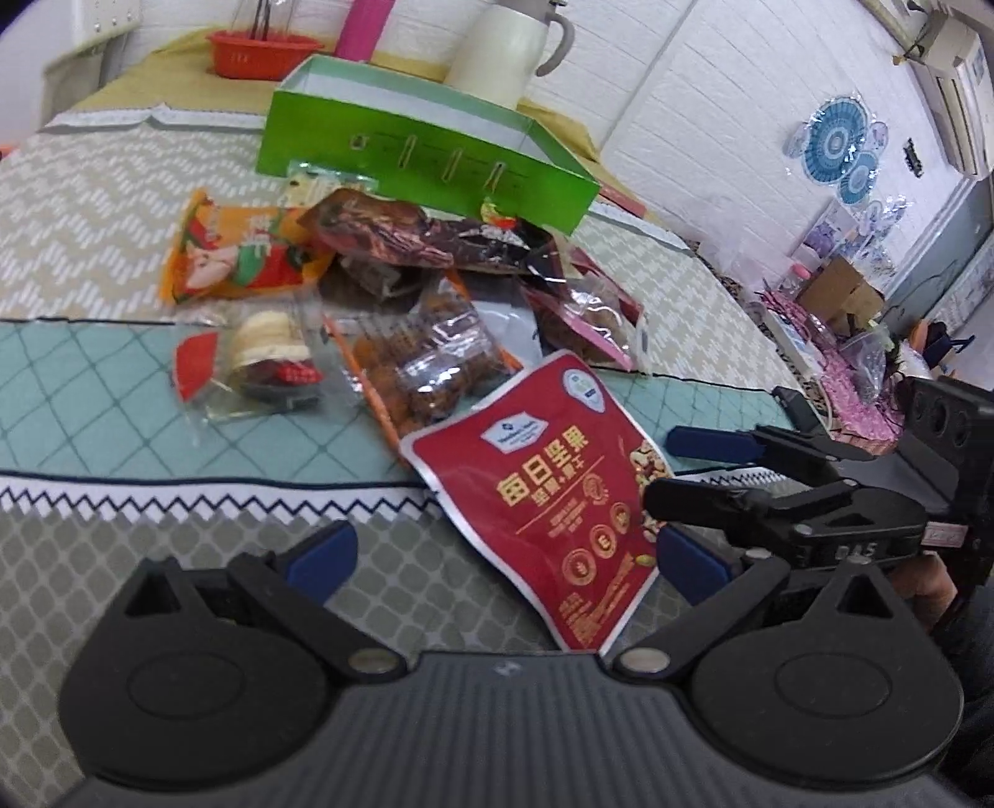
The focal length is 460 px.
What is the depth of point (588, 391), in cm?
23.0
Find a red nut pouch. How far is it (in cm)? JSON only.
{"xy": [543, 475], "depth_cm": 18.0}
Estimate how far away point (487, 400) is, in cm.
20.1
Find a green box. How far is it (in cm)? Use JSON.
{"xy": [440, 146], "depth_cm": 29.8}
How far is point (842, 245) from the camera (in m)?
1.294
